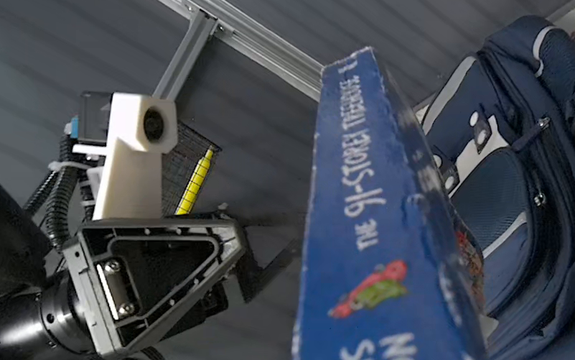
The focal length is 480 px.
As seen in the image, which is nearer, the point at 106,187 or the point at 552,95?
the point at 106,187

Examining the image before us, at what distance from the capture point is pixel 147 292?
0.886ft

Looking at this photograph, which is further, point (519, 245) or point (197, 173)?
point (197, 173)

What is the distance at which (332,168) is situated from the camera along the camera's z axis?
11.5cm

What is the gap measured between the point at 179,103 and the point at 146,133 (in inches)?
23.32

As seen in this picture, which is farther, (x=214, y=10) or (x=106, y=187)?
(x=214, y=10)

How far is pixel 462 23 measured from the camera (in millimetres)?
680

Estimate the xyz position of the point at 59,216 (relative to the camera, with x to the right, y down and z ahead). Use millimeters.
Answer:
(-131, 24, 345)

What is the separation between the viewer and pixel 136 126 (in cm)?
32.7

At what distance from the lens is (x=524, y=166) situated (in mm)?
357

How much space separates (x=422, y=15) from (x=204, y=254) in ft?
1.868

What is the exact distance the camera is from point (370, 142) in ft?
0.385

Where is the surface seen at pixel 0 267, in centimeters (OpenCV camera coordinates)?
(-15.9, 5.1, 33.7)

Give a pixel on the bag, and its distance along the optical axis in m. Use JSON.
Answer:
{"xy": [541, 229], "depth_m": 0.304}

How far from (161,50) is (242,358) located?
50.3 centimetres

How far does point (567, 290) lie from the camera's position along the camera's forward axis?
0.875ft

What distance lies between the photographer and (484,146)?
0.447 m

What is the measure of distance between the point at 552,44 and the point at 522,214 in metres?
0.166
